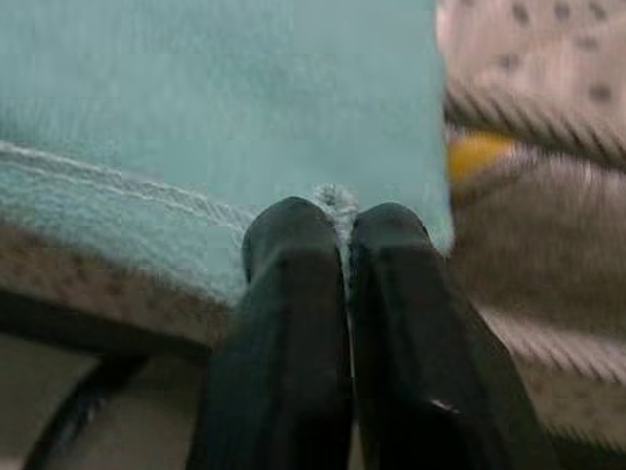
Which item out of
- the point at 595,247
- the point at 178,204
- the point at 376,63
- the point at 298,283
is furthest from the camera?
the point at 595,247

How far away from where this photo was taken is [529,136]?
14.3cm

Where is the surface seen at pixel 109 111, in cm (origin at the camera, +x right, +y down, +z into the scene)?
(-4.1, -2.5, 10.9)

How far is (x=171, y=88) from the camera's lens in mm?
115

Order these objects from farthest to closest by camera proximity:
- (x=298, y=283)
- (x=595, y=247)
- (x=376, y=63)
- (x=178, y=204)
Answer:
(x=595, y=247) → (x=376, y=63) → (x=178, y=204) → (x=298, y=283)

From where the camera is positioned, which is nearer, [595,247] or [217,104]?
[217,104]

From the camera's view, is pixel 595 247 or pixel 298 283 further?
pixel 595 247

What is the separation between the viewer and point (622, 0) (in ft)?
0.56

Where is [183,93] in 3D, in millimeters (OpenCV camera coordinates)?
(-28, -30, 115)

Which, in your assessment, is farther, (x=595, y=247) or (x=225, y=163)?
(x=595, y=247)

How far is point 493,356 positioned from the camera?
0.07 metres

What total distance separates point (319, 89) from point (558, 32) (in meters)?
0.08

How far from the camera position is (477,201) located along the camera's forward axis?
0.15m

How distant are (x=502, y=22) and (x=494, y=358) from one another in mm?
119

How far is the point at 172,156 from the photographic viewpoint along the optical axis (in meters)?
0.11

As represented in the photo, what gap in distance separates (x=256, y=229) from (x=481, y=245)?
8.7cm

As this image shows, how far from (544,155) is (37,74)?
0.407ft

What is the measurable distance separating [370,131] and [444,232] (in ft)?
0.12

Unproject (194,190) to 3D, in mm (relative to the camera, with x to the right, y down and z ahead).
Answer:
(-24, -9, 108)

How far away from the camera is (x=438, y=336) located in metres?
0.06

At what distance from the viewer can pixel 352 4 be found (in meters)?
0.14

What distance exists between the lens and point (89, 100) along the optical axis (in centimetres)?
10.9

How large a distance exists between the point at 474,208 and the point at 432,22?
2.20 inches
